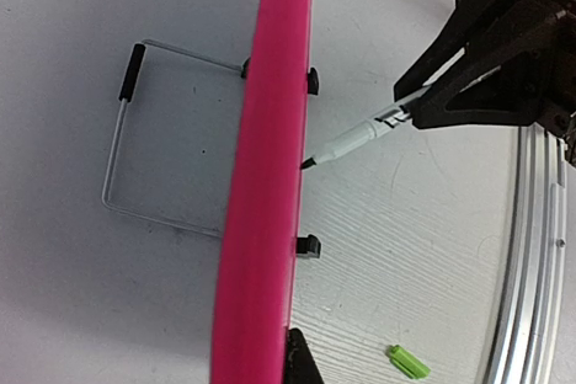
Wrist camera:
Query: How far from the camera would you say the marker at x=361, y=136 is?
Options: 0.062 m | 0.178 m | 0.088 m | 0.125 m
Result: 0.178 m
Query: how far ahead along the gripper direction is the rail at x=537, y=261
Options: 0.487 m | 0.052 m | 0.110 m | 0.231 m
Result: 0.231 m
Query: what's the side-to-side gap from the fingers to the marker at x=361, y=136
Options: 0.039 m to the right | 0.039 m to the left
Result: 0.039 m to the right
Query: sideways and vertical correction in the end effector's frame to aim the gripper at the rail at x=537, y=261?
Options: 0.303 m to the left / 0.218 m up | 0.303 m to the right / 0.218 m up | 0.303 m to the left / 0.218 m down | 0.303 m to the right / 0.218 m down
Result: 0.303 m to the right / 0.218 m down
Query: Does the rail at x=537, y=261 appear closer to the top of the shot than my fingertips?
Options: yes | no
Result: yes
